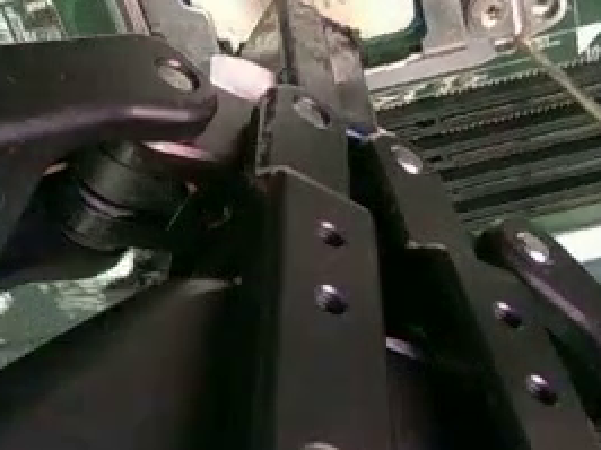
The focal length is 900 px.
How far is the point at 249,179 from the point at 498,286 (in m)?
0.031

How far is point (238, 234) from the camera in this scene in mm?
99

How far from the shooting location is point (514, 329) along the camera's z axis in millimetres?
98

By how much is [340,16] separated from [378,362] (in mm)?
115

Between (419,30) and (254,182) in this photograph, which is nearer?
(254,182)

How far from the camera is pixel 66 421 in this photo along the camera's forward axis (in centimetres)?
6.8

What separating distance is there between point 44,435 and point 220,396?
0.64 inches

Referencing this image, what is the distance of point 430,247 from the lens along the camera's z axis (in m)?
0.107

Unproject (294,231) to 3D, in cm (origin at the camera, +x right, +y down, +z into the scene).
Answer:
(-0.1, 0.1, 9.2)

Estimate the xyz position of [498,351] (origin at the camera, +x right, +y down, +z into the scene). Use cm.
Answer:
(1.9, 1.2, 9.1)

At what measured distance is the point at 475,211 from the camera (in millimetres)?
224

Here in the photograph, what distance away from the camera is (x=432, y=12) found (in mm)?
184

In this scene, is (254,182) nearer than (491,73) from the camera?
Yes

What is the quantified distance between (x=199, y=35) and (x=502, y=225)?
87mm

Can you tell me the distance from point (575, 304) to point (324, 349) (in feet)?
0.157

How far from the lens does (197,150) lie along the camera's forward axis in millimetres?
110

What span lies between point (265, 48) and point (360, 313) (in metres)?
0.076

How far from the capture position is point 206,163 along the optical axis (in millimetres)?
110

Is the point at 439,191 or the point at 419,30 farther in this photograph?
the point at 419,30

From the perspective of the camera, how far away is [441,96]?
20.5cm

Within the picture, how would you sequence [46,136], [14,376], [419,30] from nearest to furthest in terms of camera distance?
[14,376] < [46,136] < [419,30]

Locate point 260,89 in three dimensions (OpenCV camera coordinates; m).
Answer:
(-0.006, -0.020, 0.131)

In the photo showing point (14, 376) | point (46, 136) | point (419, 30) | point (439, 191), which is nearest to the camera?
point (14, 376)
